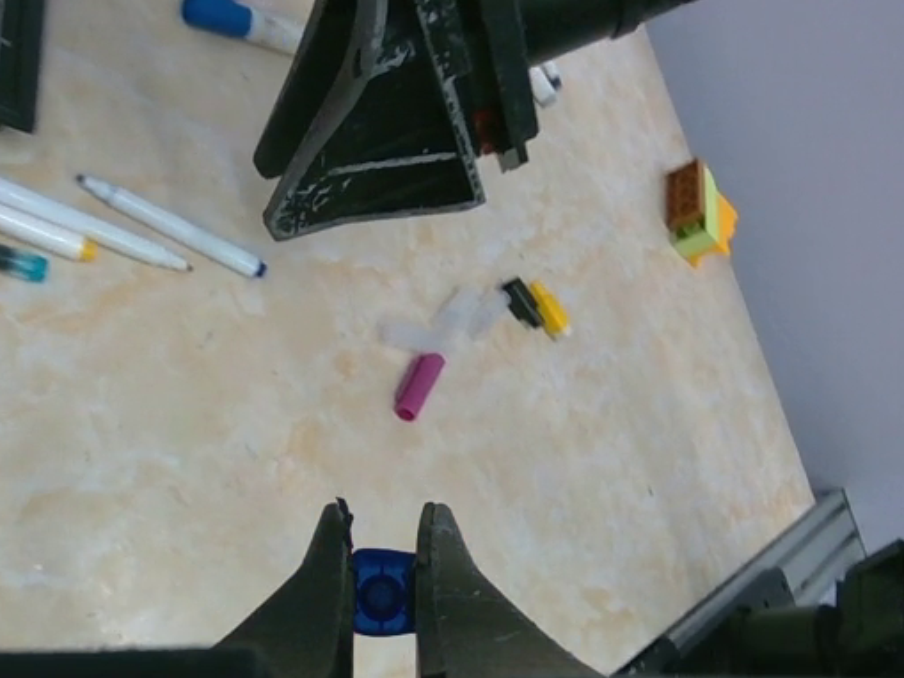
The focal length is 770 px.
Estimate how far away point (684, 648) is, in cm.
49.9
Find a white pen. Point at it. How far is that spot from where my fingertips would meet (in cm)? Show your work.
Where the fingertips would meet: at (394, 522), depth ≈ 14.9 cm
White pen: at (123, 199), depth ≈ 30.5 cm
Forward = object depth - fingertip depth = 30.5 - 14.9 = 15.6 cm
Right of the fingertips ≈ -10.8 cm
Down from the fingertips ≈ -10.8 cm
Distance = sqrt(forward^2 + right^2 + down^2) = sqrt(15.6^2 + (-10.8)^2 + (-10.8)^2) = 21.8 cm
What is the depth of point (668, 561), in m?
0.521
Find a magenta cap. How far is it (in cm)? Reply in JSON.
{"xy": [427, 368], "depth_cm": 39.6}
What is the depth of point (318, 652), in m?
0.080
